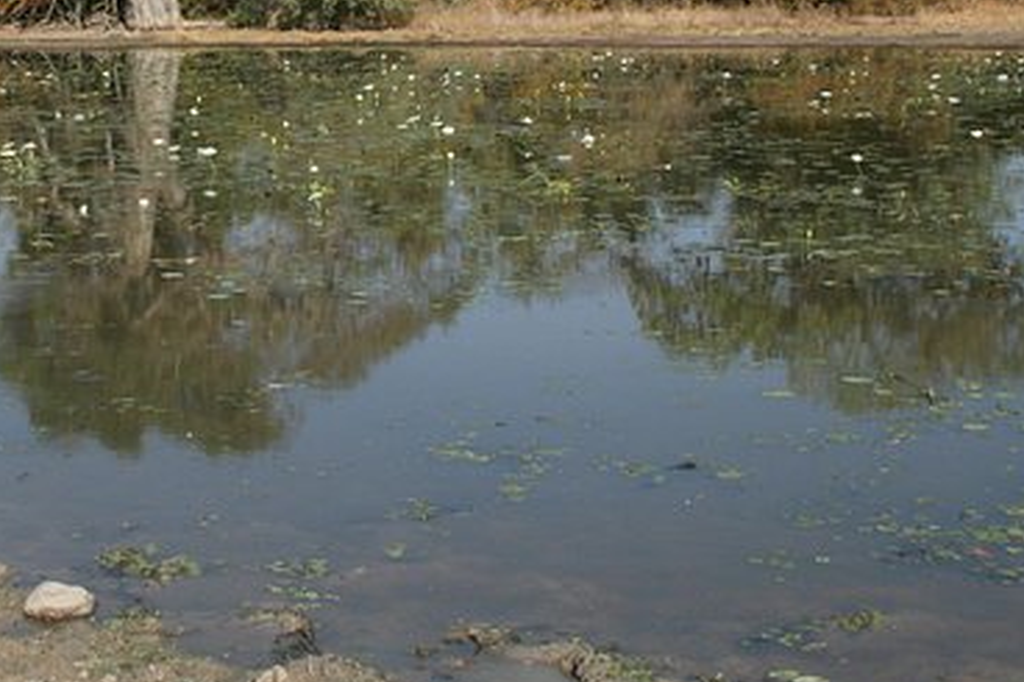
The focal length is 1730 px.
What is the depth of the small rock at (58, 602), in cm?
557.4
